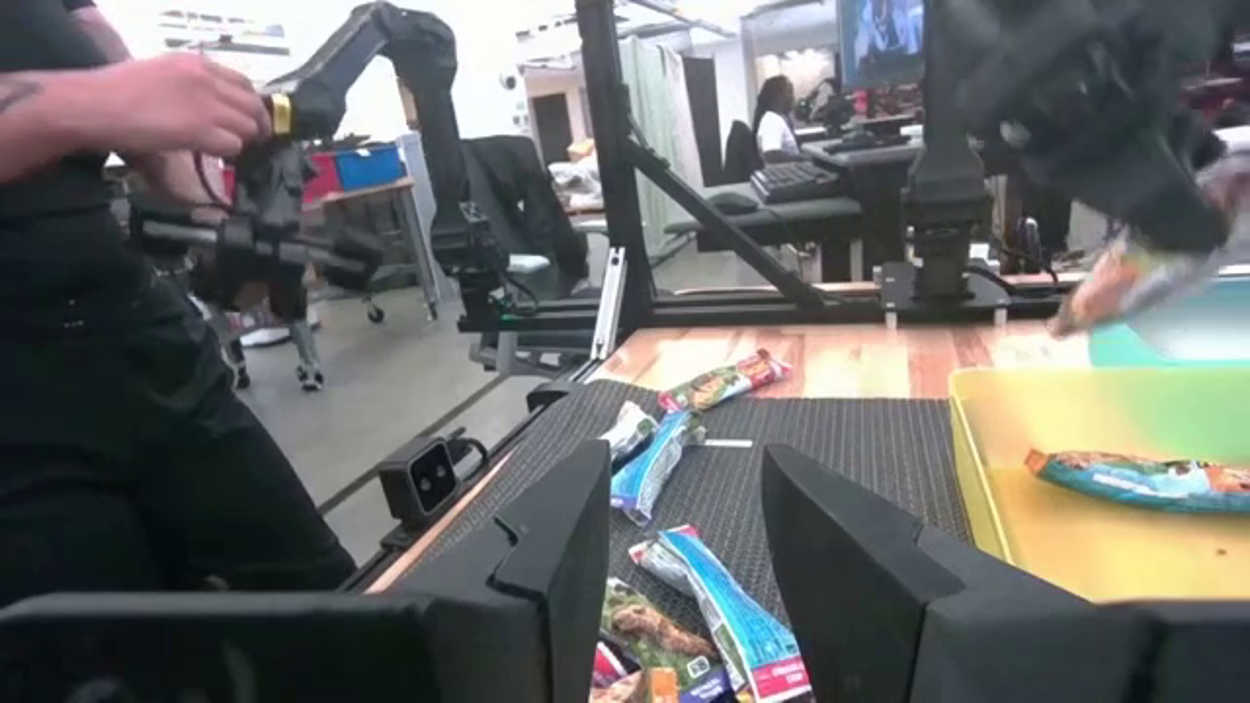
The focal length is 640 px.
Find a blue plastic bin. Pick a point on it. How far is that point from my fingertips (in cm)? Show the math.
Where the fingertips would meet: pixel (688, 465), depth ~ 10.9 cm
Blue plastic bin: pixel (372, 168), depth ~ 348.3 cm
Forward = object depth - fingertip depth = 348.3 - 10.9 = 337.4 cm
Right of the fingertips ~ -141.8 cm
Down from the fingertips ~ -106.3 cm
Total distance = sqrt(forward**2 + right**2 + down**2) = sqrt(337.4**2 + (-141.8)**2 + (-106.3)**2) = 381.1 cm
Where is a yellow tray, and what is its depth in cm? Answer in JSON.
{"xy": [1114, 549], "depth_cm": 33.3}
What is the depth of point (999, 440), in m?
0.414
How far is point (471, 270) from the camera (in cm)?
89.3
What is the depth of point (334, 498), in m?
2.164
